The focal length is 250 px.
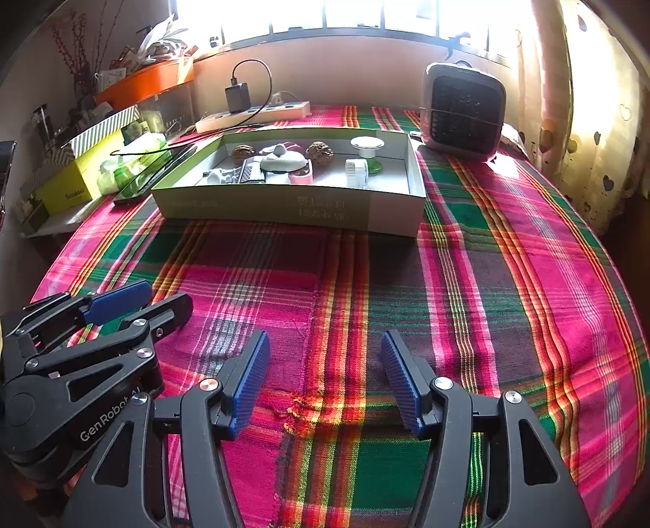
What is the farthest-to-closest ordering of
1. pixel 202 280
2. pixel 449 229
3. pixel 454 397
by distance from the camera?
1. pixel 449 229
2. pixel 202 280
3. pixel 454 397

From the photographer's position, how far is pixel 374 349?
12.3cm

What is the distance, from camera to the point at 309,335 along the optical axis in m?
0.13

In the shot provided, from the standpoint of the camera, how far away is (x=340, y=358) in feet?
0.40

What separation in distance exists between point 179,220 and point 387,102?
1.831 ft

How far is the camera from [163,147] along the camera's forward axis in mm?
336

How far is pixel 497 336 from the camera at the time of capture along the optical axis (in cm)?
11.9

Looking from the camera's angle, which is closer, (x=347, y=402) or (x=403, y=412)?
(x=403, y=412)

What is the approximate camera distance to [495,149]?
247 millimetres

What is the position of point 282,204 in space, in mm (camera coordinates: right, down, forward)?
(-29, -50, 175)

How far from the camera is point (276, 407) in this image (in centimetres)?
10.5

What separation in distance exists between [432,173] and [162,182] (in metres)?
0.29

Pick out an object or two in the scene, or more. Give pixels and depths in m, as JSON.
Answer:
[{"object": "shallow green-and-white cardboard box", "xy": [284, 206], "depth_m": 0.177}, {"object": "white-topped green stand", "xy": [367, 147], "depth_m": 0.216}, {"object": "small heater", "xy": [462, 109], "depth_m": 0.228}]

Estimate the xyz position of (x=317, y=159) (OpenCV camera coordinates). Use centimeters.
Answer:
(-0.5, -11.5, 23.7)

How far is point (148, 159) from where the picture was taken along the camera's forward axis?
0.32 meters

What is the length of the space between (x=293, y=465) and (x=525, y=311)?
0.546ft

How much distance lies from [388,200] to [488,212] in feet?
0.41

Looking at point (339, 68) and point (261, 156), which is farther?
point (339, 68)
